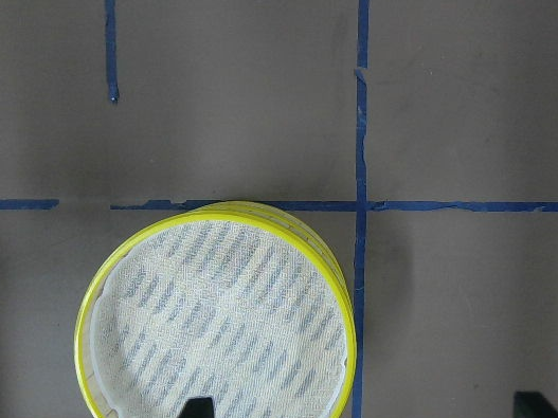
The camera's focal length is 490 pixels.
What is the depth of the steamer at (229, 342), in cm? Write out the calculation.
True size ≈ 22.6 cm
Opposite edges: (81, 388), (351, 305)
Apparent size = √((351 - 81)² + (388 - 305)²) = 282 px
Depth = focal length · true size / apparent size = 490 · 22.6 / 282 = 39.3 cm
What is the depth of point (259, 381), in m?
0.422
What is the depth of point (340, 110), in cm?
47.7
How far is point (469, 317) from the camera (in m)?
0.504
